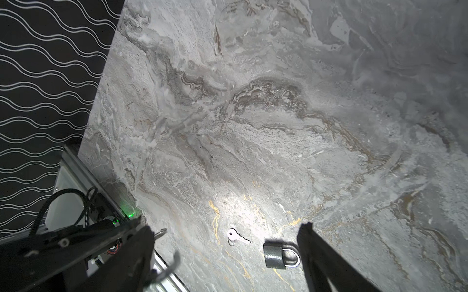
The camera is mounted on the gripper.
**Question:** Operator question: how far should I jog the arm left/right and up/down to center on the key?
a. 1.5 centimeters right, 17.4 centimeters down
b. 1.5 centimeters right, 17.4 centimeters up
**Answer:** a

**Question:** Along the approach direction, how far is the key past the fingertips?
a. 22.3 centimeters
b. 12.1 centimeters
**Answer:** b

